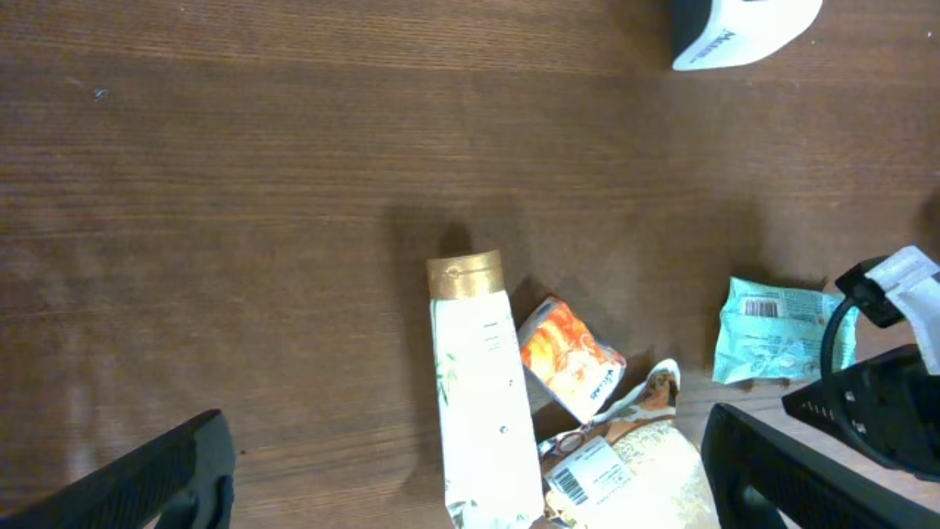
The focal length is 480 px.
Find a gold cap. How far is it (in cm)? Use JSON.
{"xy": [464, 276], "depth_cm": 28.7}
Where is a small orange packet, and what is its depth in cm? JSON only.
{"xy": [579, 368], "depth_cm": 32.4}
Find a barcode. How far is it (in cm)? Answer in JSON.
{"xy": [566, 482], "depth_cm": 32.0}
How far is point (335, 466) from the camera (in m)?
0.318
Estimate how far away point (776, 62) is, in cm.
39.1
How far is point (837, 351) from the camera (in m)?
0.380
